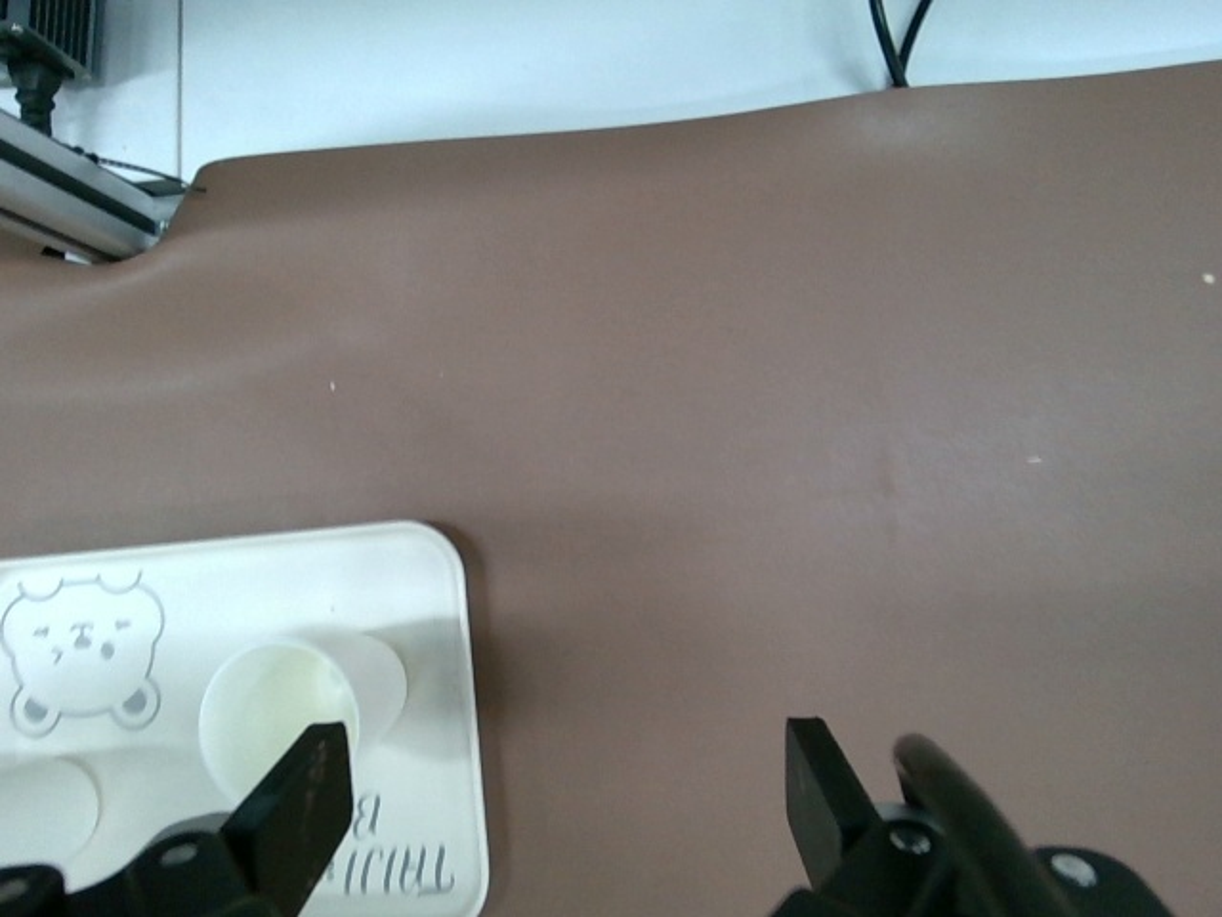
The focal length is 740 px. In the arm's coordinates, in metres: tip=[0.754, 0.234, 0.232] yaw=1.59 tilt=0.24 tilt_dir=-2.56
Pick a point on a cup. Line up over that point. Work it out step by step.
Cup: at (281, 686)
Where the gripper would land: (649, 609)
Error right in the picture ≈ -0.188 m
Error up in the picture ≈ -0.035 m
Picture right, in the arm's axes = (cos(yaw), sin(yaw)) = (cos(1.59), sin(1.59)) = (-0.019, 1.000)
Picture up, in the arm's axes = (-sin(yaw), cos(yaw)) = (-1.000, -0.019)
Move = error right · picture right + error up · picture up = -0.188 · (-0.019, 1.000) + (-0.035) · (-1.000, -0.019) = (0.039, -0.187) m
Goal = tip + move = (0.754, 0.234) + (0.039, -0.187) = (0.793, 0.047) m
Distance to move = √(0.039² + (-0.187)²) = 0.191 m
Lined up already (within 0.02 m)? 0.191 ≥ 0.02, so no
